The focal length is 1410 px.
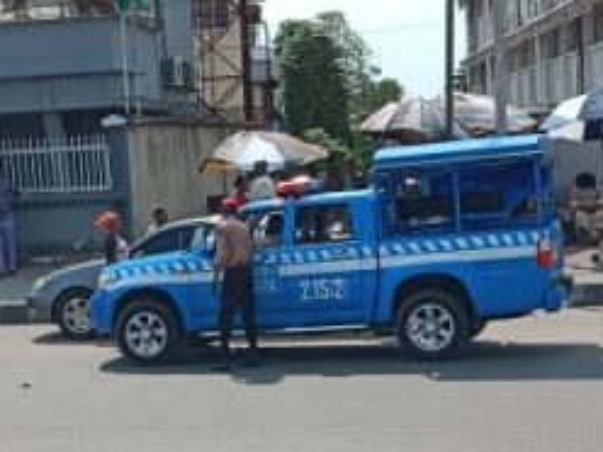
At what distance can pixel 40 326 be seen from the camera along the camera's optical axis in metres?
18.1

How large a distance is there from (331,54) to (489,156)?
5350 cm

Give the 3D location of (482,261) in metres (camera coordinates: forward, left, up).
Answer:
(12.92, -1.64, -0.33)

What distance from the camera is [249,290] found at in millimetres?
13015

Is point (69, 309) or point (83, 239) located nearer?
point (69, 309)

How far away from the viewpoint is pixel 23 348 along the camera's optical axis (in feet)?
50.7

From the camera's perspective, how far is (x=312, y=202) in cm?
1344

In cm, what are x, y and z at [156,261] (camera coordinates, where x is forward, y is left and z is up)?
(1373, 142, -35)

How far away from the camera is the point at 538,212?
1315cm

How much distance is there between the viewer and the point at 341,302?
13.2 meters

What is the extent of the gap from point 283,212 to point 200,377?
1908 millimetres

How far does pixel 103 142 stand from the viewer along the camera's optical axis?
80.2 feet

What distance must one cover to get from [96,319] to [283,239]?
2.06m

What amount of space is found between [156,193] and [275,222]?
13.9m

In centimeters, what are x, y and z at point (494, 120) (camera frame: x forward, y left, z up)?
(2420, -325, 177)

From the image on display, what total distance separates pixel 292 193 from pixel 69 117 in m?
17.6

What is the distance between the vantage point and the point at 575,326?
50.9ft

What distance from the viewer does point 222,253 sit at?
12878 millimetres

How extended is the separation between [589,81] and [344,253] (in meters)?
27.2
